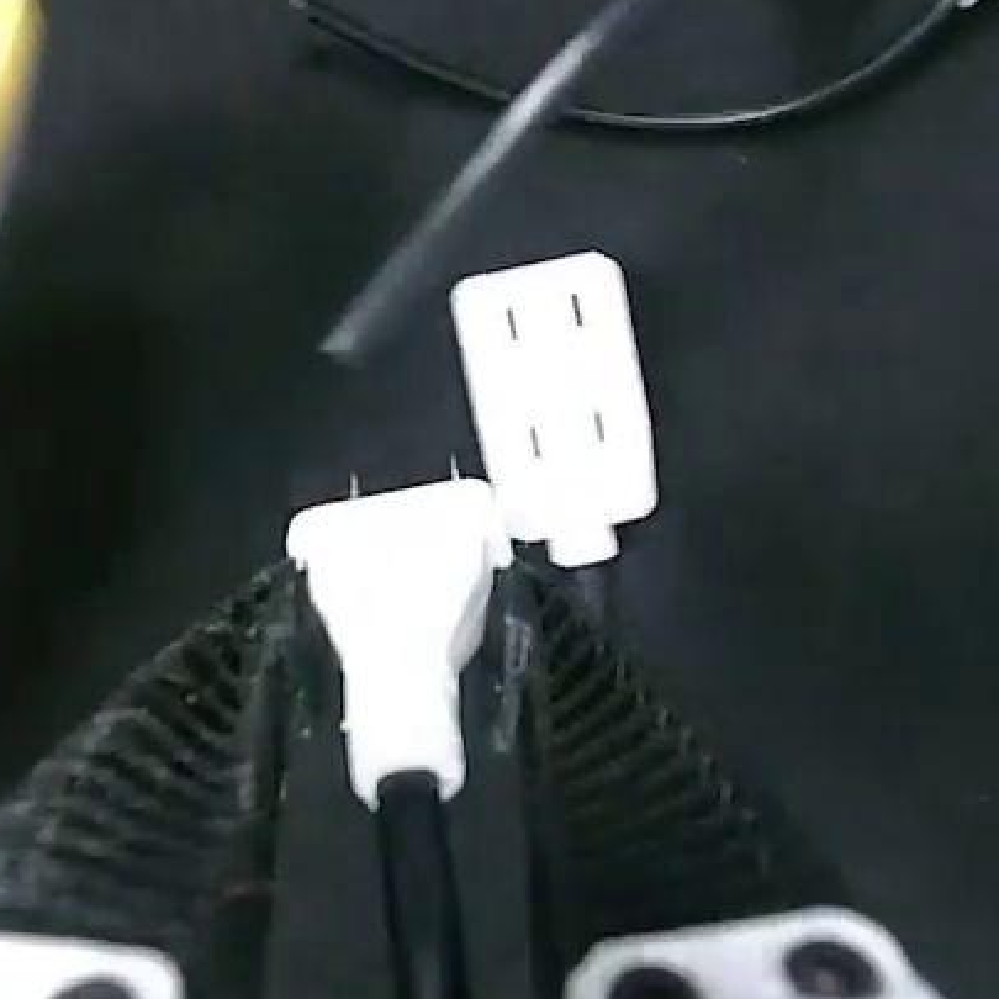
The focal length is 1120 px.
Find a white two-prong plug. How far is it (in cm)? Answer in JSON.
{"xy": [398, 617], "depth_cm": 12.5}
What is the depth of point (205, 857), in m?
0.089
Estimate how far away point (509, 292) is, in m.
0.204
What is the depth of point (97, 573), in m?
0.220
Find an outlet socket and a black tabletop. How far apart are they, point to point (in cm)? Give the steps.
Outlet socket: pixel (553, 393), depth ≈ 20.4 cm
Black tabletop: pixel (978, 694), depth ≈ 23.4 cm
Gap in the image plane ≈ 10.9 cm
Depth gap = 23.4 − 20.4 = 3.0 cm
Total distance = √(gap in the image plane² + depth gap²) = √(10.9² + 3.0²) = 11.3 cm
